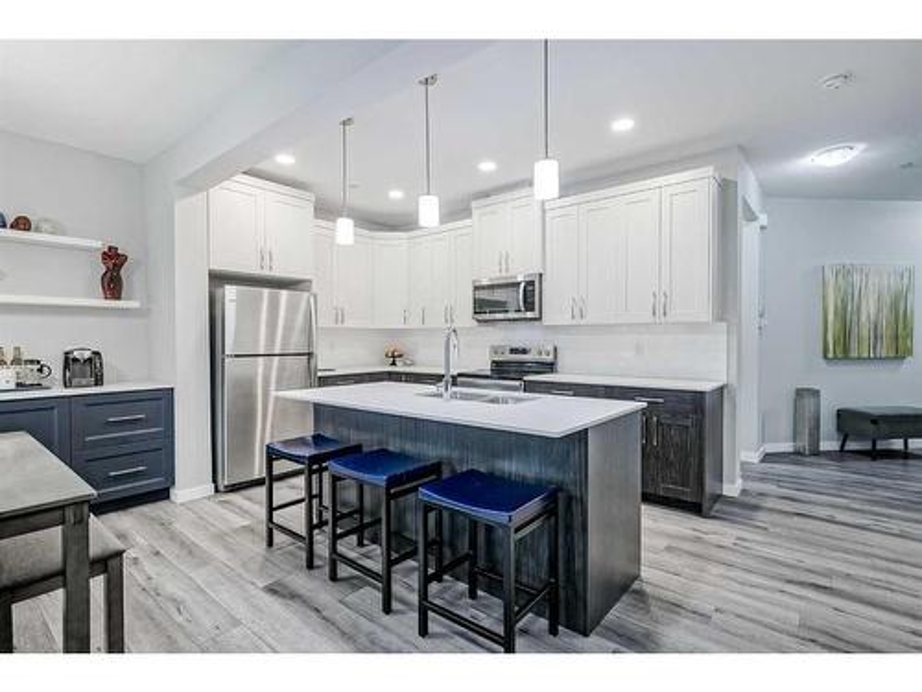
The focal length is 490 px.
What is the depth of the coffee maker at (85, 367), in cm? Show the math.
Opposite edges: (62, 367), (103, 367)
Actual size ≈ 30.5 cm
Size in the image = 103 - 62 = 41 px
Distance from the camera = focal length · actual size / size in the image = 490 · 30.5 / 41 = 364.5 cm
